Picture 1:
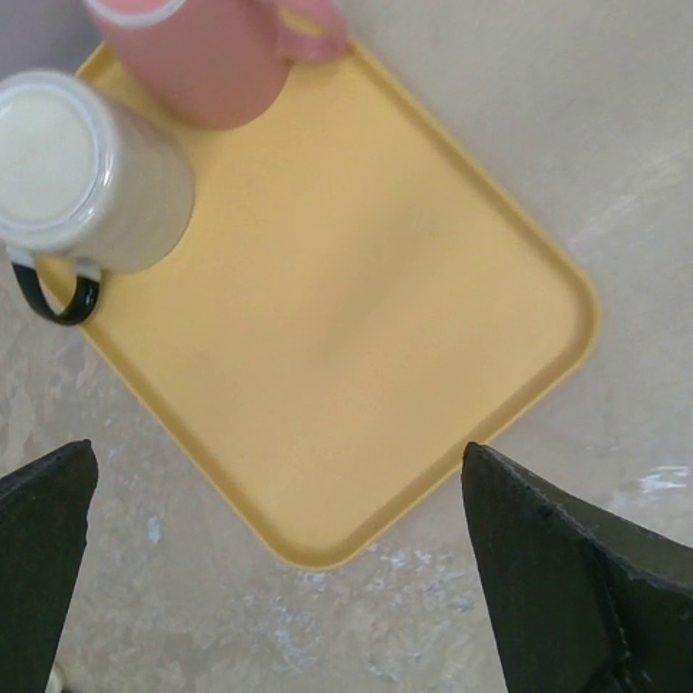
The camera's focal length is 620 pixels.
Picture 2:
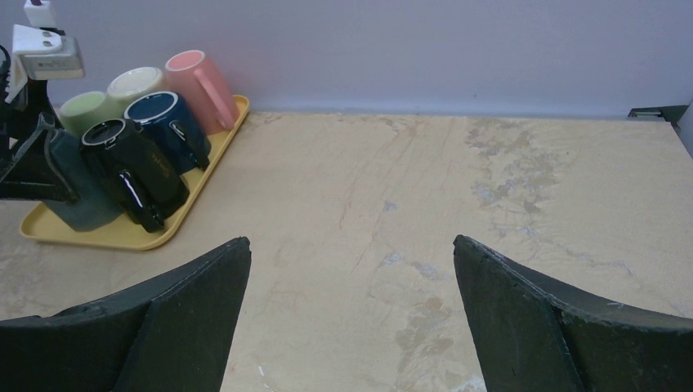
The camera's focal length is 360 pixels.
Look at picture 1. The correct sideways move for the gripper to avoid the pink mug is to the right.
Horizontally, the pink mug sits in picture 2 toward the left.
